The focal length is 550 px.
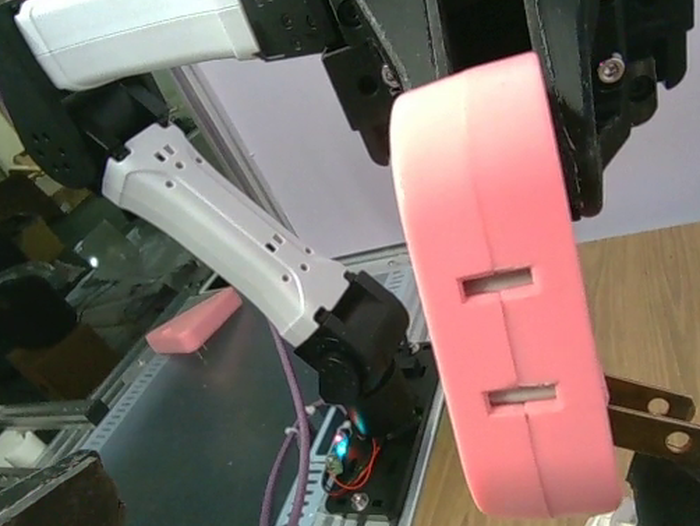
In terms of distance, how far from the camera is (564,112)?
0.097 metres

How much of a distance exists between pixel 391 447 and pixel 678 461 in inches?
16.41

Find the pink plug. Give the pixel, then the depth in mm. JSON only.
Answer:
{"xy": [504, 290], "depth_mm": 57}

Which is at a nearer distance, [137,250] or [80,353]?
[80,353]

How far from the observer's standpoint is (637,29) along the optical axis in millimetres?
148

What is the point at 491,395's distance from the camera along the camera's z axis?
0.198 feet

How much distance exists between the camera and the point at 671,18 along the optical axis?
145 mm

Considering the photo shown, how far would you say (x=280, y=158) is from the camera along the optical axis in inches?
29.94

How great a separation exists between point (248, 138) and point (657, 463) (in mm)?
728

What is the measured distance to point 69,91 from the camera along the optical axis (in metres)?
0.373

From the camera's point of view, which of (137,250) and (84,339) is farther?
(137,250)

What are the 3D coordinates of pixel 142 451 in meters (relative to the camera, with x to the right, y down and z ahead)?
(-0.248, 0.226, 0.652)

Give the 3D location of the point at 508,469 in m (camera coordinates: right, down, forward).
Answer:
(0.018, 0.023, 0.060)

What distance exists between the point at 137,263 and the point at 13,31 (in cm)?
325.9

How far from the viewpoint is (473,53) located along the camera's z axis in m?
0.157

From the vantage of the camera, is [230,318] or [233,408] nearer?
[233,408]

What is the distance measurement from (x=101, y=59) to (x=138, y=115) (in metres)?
0.067

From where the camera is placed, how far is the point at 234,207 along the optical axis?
0.417 m
